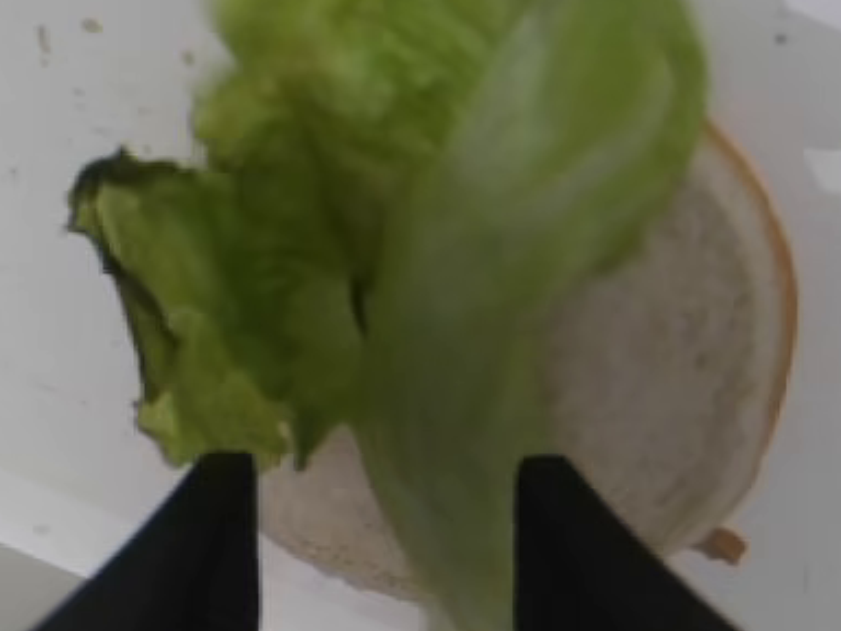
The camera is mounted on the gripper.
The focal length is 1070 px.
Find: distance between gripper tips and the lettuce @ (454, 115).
Around 5.0cm.

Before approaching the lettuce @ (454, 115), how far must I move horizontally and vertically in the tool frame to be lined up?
0.8cm right and 4.2cm up.

